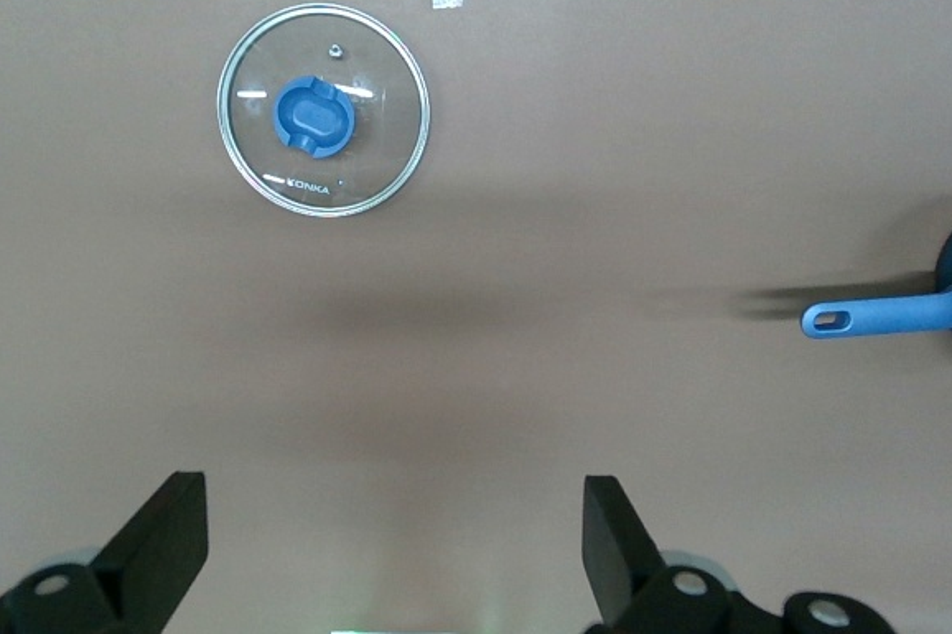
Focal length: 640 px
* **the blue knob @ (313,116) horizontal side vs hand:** left
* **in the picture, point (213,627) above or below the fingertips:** below
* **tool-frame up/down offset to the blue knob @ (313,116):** 0.132 m up
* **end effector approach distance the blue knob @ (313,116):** 0.328 m
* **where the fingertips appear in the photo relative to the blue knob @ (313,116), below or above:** below
